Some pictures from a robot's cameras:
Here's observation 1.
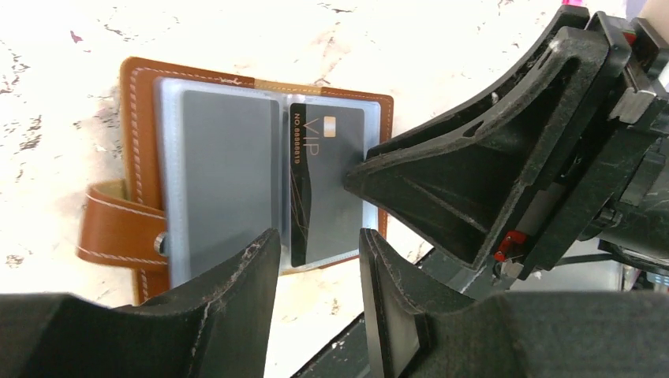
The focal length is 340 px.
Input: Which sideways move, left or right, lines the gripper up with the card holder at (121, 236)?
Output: left
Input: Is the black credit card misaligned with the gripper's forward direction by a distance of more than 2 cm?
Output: no
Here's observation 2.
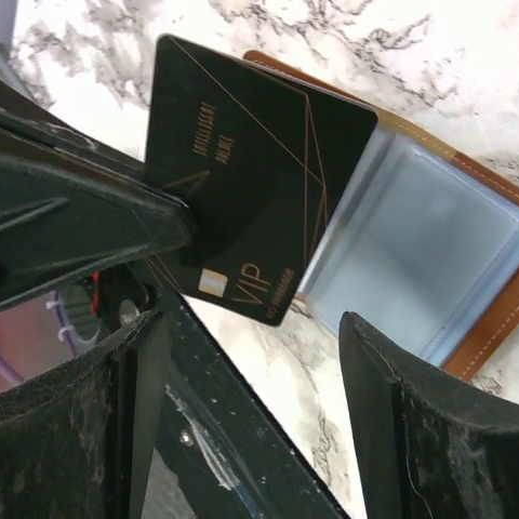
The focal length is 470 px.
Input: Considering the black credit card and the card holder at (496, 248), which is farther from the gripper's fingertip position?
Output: the card holder
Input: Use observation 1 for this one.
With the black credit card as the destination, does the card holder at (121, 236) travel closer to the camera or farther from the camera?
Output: farther
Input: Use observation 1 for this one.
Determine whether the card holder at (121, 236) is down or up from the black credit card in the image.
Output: down
